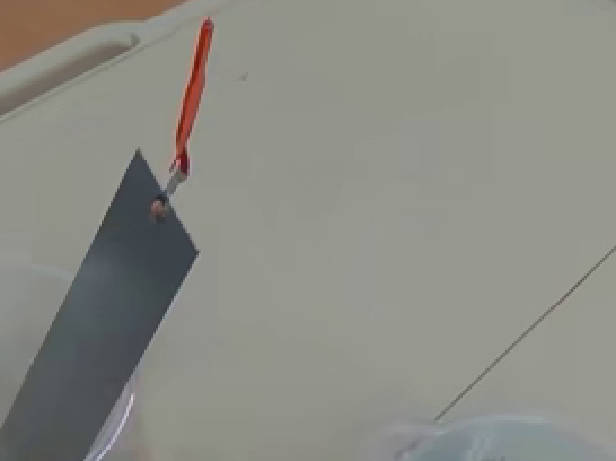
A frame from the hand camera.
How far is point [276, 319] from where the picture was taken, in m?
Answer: 0.358 m
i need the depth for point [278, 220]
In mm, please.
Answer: 393 mm
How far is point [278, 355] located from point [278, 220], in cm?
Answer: 7.0 cm
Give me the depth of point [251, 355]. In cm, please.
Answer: 34.8 cm
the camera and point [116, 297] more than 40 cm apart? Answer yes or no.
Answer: no
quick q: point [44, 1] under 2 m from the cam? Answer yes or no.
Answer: yes
